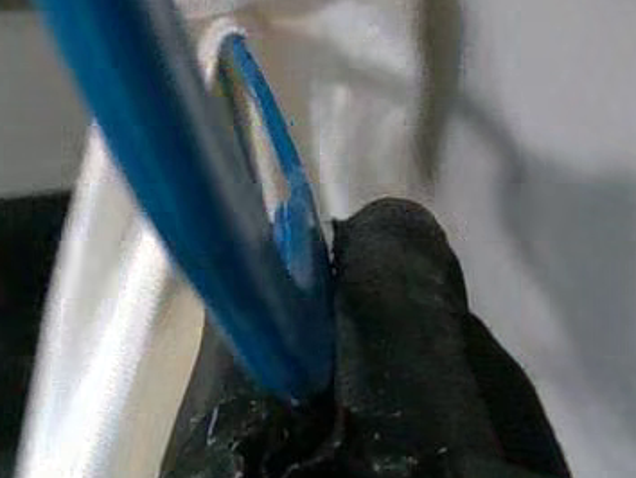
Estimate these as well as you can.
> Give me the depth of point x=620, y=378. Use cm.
16.7 centimeters.
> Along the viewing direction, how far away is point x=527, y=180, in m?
0.198 meters.
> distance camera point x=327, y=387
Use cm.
6.6 centimeters.
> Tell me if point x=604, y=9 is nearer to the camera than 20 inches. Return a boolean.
True
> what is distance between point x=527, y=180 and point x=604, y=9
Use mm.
47 millimeters.
